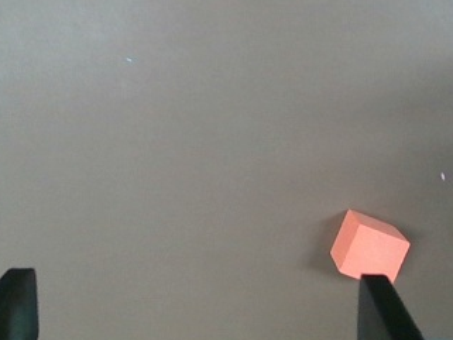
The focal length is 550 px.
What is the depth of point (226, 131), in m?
0.652
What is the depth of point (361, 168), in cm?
65.9
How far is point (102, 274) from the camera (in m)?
0.665
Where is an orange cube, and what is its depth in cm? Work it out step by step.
Location: (371, 247)
Edges: (337, 237), (401, 264)
Apparent size = sqrt((401 - 337)**2 + (264 - 237)**2) = 69 px
Physical size ~ 7.6 cm
Distance from the camera = focal length * physical size / apparent size = 550 * 7.6 / 69 = 60.6 cm
